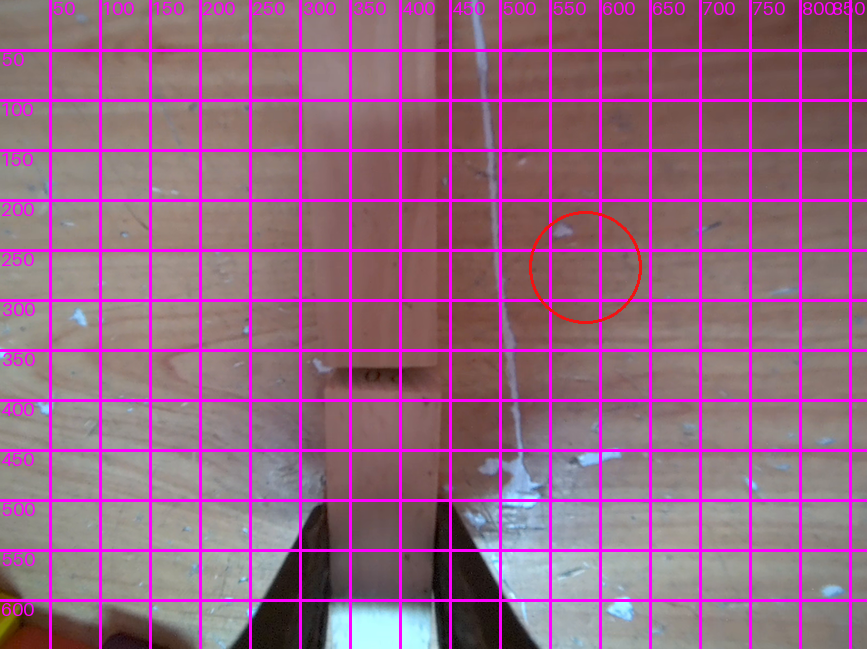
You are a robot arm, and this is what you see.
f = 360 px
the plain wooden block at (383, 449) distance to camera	82 mm
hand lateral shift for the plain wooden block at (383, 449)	1 mm to the left
